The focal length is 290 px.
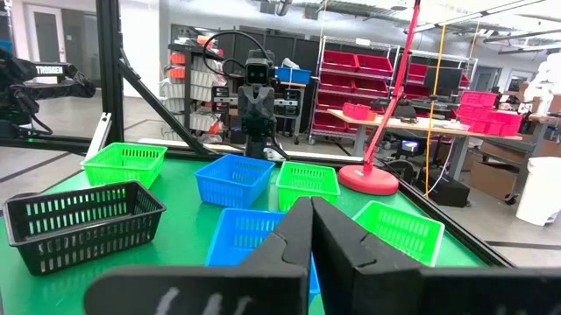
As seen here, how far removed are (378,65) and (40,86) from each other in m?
4.07

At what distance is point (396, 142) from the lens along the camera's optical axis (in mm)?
3560

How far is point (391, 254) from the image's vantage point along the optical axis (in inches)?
2.43

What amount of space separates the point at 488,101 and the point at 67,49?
564.4 cm

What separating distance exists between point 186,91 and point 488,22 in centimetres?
500.0

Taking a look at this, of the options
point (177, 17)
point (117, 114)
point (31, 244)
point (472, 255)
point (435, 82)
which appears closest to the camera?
point (31, 244)

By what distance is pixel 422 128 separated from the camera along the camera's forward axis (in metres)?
2.40

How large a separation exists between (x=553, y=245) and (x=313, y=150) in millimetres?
2535

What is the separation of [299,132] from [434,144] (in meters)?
1.85

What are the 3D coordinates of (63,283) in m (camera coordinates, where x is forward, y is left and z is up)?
(0.298, 0.232, -0.133)

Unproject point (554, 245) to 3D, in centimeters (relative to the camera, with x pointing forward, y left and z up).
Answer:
(213.2, -207.8, -66.0)

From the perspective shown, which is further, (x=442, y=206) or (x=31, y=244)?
(x=442, y=206)

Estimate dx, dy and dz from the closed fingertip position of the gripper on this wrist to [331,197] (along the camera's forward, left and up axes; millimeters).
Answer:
(377, -77, -48)

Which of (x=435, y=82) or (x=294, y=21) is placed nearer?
(x=435, y=82)

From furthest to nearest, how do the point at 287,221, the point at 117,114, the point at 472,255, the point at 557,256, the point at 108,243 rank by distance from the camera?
the point at 557,256 > the point at 117,114 > the point at 472,255 > the point at 108,243 > the point at 287,221

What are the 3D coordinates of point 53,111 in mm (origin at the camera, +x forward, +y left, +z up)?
(3814, 3098, 645)

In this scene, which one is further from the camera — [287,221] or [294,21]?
[294,21]

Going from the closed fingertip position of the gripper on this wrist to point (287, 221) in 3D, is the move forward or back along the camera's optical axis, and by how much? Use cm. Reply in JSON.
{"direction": "back", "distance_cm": 2.9}

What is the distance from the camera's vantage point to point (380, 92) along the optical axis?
13.371 feet

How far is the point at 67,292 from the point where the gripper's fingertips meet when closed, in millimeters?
316

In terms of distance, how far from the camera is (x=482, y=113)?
242.8 cm

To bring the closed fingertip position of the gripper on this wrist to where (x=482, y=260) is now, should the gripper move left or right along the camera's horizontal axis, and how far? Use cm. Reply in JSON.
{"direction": "right", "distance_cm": 29.9}

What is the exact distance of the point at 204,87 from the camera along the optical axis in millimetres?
2515

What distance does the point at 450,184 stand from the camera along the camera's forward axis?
2.69 meters

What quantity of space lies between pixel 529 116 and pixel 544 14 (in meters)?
2.96

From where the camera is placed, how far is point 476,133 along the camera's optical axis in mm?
2450

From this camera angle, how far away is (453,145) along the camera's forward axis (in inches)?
114.64
